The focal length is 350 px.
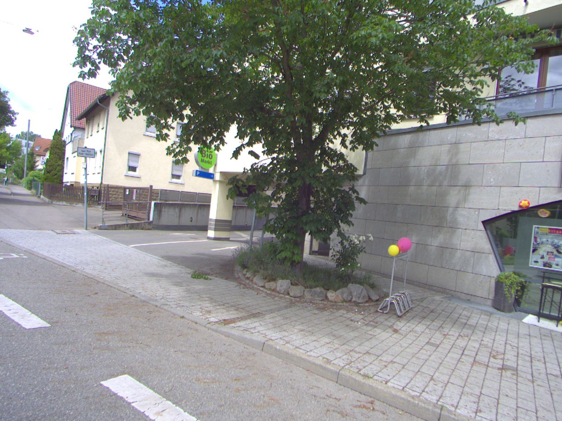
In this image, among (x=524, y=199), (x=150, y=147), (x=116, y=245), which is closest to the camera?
(x=524, y=199)

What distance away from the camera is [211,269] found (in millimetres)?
8730

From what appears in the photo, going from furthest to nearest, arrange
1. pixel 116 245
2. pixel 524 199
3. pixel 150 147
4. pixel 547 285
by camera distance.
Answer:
pixel 150 147
pixel 116 245
pixel 524 199
pixel 547 285

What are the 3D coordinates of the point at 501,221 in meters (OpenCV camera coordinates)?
(5.12, 0.26, 8.01)

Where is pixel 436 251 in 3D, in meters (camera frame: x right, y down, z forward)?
(4.03, 1.01, 8.93)

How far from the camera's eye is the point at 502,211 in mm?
7874

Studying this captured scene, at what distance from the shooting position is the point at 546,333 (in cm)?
614

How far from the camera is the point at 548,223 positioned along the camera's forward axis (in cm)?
737

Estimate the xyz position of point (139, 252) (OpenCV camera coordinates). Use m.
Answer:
(-3.98, 1.15, 9.77)

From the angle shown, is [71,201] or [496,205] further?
[71,201]

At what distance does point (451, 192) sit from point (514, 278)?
244 centimetres

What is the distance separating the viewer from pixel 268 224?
7.59m

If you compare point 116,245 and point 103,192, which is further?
point 103,192

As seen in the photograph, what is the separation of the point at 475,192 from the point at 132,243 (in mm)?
9976

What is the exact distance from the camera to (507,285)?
7.29m

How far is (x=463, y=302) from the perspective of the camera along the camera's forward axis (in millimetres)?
7830

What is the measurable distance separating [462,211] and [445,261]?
129 centimetres

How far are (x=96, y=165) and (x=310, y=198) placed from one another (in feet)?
80.6

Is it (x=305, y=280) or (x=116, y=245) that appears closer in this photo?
(x=305, y=280)

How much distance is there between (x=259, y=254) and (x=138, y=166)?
20.4 m

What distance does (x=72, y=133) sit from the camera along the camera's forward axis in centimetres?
3908

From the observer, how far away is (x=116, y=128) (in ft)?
81.4

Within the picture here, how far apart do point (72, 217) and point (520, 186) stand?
59.0 feet
